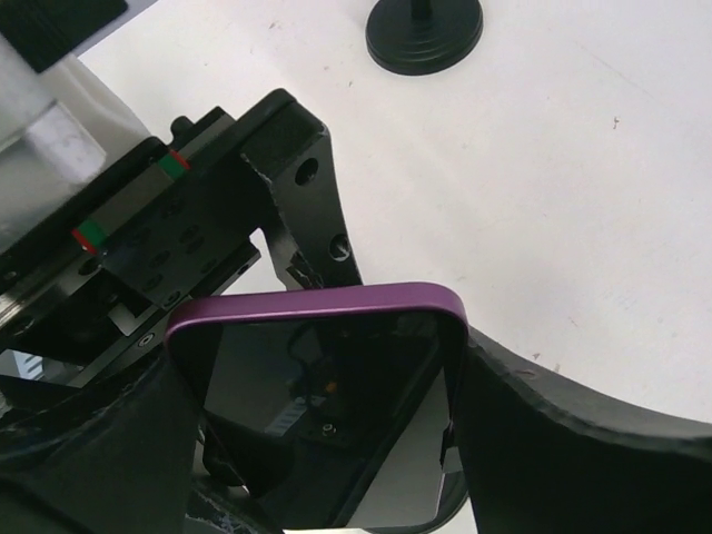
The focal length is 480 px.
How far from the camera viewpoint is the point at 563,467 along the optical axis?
0.073 metres

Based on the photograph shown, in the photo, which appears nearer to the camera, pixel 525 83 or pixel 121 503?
pixel 121 503

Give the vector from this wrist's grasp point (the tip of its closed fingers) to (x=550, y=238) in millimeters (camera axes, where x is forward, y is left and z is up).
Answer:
(228, -161, 39)

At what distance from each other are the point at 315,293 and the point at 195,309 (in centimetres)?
2.7

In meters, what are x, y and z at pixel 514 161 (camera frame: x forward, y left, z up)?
(0.407, -0.130, 0.089)

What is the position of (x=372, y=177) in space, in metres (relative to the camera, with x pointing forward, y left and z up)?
(0.427, -0.011, 0.081)

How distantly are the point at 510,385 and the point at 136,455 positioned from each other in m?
0.073

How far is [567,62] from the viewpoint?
0.432 meters

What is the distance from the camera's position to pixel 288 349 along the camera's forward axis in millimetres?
106

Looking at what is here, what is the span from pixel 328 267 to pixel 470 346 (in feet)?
0.149

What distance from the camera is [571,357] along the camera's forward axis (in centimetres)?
34.3

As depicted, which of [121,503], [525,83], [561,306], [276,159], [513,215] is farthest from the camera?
[525,83]

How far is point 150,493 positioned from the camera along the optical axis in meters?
0.096

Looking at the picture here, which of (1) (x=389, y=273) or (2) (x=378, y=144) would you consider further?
(2) (x=378, y=144)

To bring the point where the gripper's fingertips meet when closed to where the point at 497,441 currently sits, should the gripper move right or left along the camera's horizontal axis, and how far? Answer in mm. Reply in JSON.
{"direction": "right", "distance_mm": 43}

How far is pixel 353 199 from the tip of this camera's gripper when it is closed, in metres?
0.284

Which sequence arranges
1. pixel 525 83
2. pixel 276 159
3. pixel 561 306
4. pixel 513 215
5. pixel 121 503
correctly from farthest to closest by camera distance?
pixel 525 83, pixel 513 215, pixel 561 306, pixel 276 159, pixel 121 503

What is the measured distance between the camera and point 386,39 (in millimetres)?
465

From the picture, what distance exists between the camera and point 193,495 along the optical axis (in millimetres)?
133

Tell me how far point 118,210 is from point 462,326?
0.260ft

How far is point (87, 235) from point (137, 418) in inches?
1.60

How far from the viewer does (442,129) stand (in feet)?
1.416

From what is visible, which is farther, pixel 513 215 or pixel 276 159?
pixel 513 215

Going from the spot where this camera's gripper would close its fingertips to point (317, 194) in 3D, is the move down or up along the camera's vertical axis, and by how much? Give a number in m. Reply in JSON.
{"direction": "up", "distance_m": 0.035}

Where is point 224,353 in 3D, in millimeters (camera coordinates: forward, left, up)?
(106, 31, -19)

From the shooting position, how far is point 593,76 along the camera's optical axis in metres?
0.423

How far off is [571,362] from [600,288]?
2.34 inches
